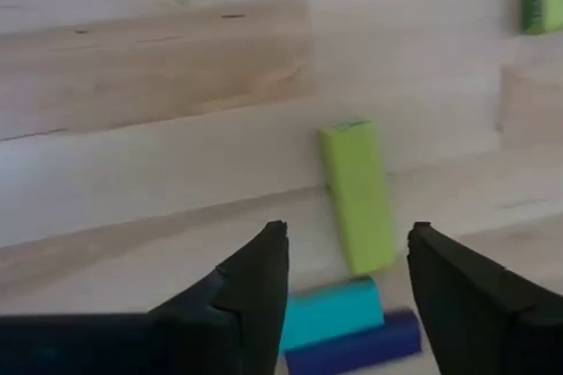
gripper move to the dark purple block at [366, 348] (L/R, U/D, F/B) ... 0.02 m to the right, 0.11 m down and 0.06 m forward
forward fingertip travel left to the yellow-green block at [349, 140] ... 0.07 m
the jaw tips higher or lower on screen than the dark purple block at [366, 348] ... higher
